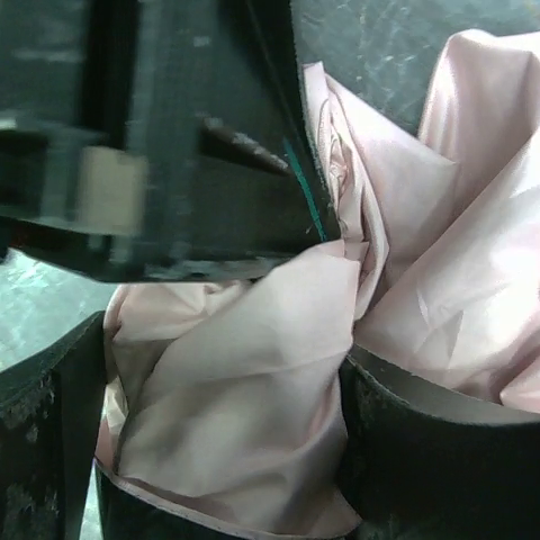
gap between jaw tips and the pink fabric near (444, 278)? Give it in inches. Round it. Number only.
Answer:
3
